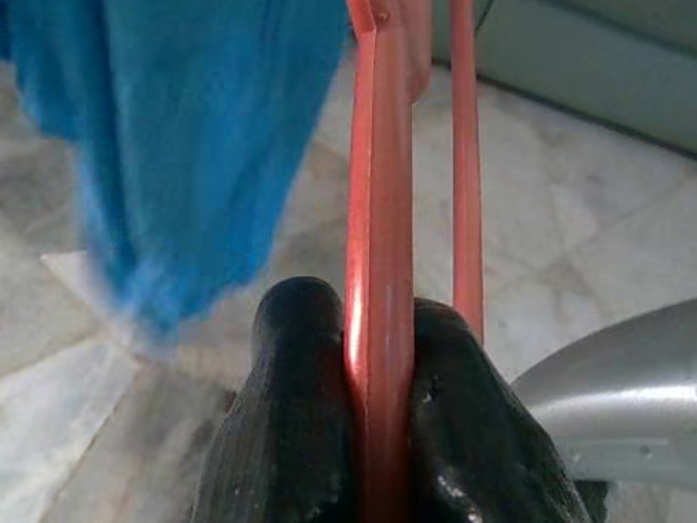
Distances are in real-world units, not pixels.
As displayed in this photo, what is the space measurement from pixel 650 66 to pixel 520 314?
0.461 m

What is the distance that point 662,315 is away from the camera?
306 millimetres

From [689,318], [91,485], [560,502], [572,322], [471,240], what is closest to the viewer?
[560,502]

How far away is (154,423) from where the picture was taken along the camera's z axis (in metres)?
0.709

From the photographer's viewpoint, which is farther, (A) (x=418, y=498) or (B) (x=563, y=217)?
(B) (x=563, y=217)

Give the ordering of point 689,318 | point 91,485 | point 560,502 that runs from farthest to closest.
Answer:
point 91,485, point 689,318, point 560,502

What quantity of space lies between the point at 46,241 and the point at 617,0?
909 mm

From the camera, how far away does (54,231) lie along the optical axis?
32.36 inches

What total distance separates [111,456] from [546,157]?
34.07 inches

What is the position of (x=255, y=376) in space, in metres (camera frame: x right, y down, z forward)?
(-0.011, 0.014, 0.069)

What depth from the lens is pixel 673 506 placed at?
833 millimetres

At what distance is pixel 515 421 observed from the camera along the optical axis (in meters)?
0.062

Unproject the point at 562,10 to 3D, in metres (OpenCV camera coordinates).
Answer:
(0.329, -0.388, 0.915)

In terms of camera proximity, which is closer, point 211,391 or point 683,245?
point 211,391

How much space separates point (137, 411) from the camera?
0.714 meters

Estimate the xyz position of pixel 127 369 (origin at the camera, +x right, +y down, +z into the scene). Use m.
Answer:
(-0.289, 0.142, 0.738)

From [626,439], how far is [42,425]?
65.5 cm

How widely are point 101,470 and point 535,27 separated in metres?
0.915

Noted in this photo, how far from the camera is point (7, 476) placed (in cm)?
65.0

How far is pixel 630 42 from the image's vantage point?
0.931 metres

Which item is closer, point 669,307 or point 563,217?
point 669,307

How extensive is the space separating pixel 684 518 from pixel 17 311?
97.1 centimetres

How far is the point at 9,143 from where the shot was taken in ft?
2.905
